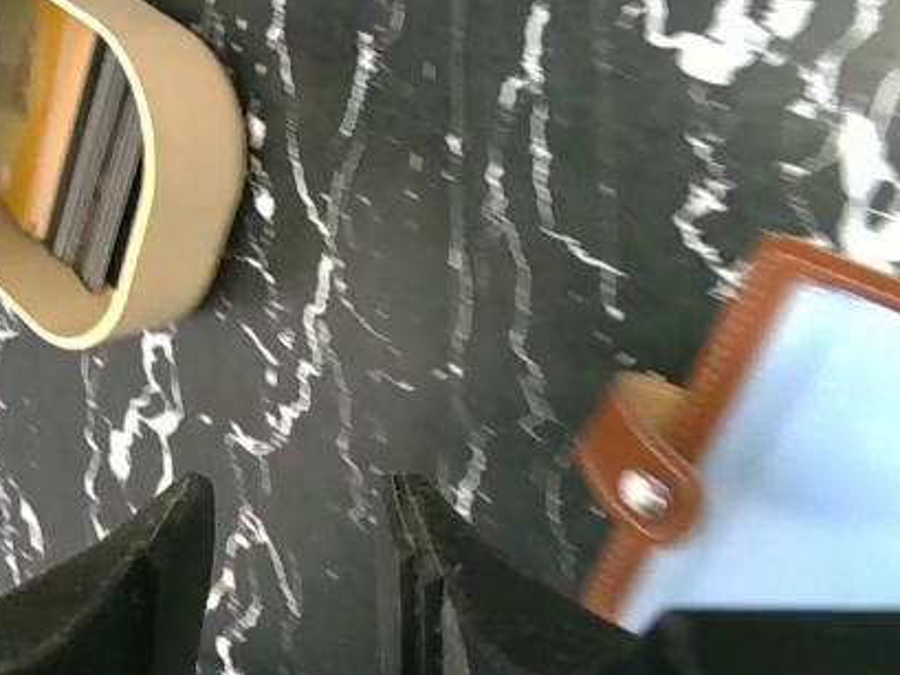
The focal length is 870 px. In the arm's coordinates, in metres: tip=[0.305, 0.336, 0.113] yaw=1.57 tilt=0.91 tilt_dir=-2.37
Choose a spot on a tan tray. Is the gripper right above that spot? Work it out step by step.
Tan tray: at (190, 113)
Where the gripper would land: (547, 380)
Gap right in the image ≈ -0.098 m
Gap up in the image ≈ 0.065 m
Image right, in the arm's axes = (cos(yaw), sin(yaw)) = (cos(1.57), sin(1.57)) = (0.001, 1.000)
Image up, in the arm's axes = (-sin(yaw), cos(yaw)) = (-1.000, 0.001)
Move = gap right × image right + gap up × image up = -0.098 × (0.001, 1.000) + 0.065 × (-1.000, 0.001) = (-0.065, -0.098) m
Goal = tip + move = (0.305, 0.336) + (-0.065, -0.098) = (0.240, 0.238) m
Length of the move = √((-0.065)² + (-0.098)²) = 0.118 m
Lined up (within 0.02 m)? 0.118 ≥ 0.02, so no
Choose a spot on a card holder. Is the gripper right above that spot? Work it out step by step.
Card holder: at (839, 460)
Where the gripper would land: (547, 380)
Gap right in the image ≈ 0.069 m
Gap up in the image ≈ -0.002 m
Image right, in the arm's axes = (cos(yaw), sin(yaw)) = (cos(1.57), sin(1.57)) = (0.001, 1.000)
Image up, in the arm's axes = (-sin(yaw), cos(yaw)) = (-1.000, 0.001)
Move = gap right × image right + gap up × image up = 0.069 × (0.001, 1.000) + (-0.002) × (-1.000, 0.001) = (0.002, 0.069) m
Goal = tip + move = (0.305, 0.336) + (0.002, 0.069) = (0.307, 0.405) m
Length of the move = √(0.002² + 0.069²) = 0.069 m
Lined up (within 0.02 m)? 0.069 ≥ 0.02, so no
